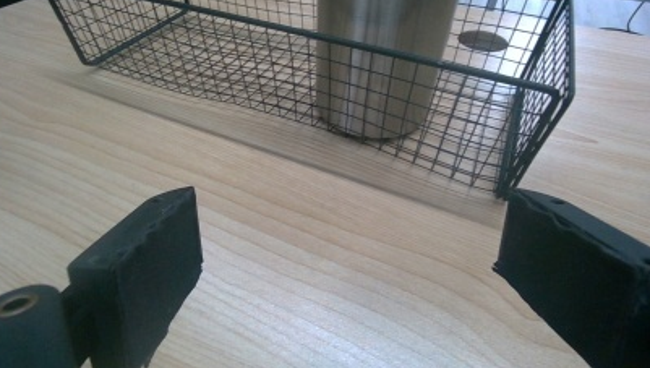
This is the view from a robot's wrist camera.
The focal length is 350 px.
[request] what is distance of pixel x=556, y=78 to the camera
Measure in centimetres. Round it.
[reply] 19
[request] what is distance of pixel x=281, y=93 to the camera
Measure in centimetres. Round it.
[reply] 30
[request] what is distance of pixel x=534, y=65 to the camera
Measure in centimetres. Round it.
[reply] 29
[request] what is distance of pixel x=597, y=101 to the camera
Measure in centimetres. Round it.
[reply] 29
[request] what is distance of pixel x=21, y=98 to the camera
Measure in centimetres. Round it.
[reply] 29
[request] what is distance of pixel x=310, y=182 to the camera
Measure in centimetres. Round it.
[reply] 23
